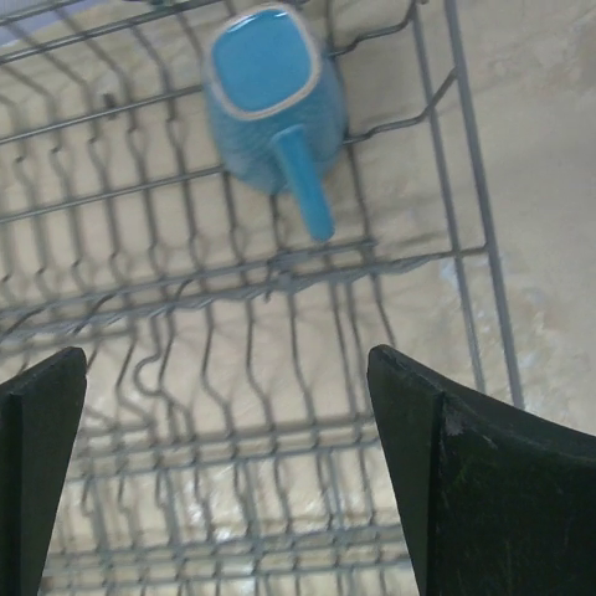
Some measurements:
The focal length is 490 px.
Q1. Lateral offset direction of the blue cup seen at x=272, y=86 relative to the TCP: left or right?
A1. Right.

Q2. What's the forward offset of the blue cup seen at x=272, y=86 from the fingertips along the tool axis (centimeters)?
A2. 13.5 centimeters.

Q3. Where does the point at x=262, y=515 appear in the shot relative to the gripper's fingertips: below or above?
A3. Below.

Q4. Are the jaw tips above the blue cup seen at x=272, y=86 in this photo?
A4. No.

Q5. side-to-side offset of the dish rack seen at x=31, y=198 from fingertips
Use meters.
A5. Left by 0.146 meters.

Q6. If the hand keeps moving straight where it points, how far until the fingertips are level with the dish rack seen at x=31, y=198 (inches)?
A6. 8.2 inches.

